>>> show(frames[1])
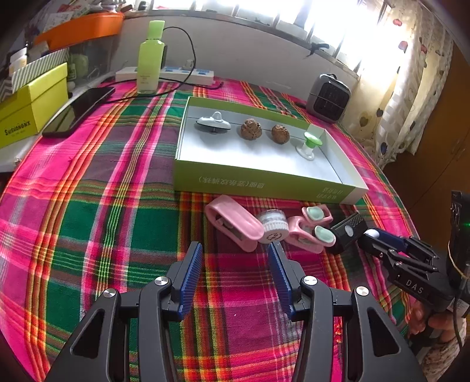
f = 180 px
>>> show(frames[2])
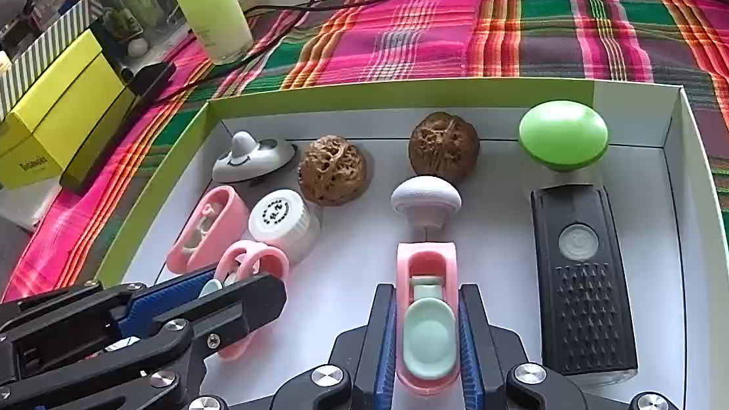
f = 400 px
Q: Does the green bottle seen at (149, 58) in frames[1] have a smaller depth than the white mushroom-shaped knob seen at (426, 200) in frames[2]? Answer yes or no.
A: No
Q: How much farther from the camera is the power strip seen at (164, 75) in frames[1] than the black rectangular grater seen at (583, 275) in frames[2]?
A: 21.7 cm
